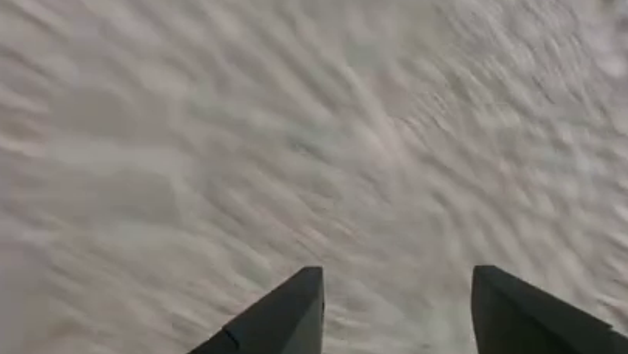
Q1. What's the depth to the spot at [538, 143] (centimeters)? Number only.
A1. 22.8

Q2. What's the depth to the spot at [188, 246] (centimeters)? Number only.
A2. 17.2

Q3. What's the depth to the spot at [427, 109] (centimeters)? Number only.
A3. 21.1

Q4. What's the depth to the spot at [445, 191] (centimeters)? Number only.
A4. 20.9

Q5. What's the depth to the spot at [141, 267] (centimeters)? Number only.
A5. 16.7

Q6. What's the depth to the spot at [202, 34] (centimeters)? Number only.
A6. 18.4

